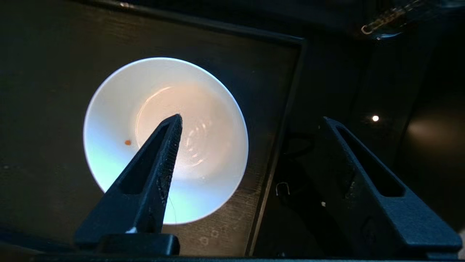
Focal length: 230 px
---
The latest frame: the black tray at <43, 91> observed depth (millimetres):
232
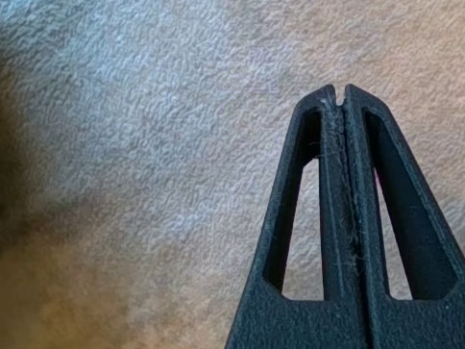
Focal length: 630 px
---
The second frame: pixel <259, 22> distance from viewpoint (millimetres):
627
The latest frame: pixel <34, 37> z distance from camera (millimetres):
646
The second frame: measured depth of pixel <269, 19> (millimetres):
626
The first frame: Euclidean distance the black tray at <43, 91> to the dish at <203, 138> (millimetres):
170
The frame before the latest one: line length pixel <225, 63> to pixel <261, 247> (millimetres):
180
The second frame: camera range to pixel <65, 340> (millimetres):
656
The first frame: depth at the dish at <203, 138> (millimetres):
213
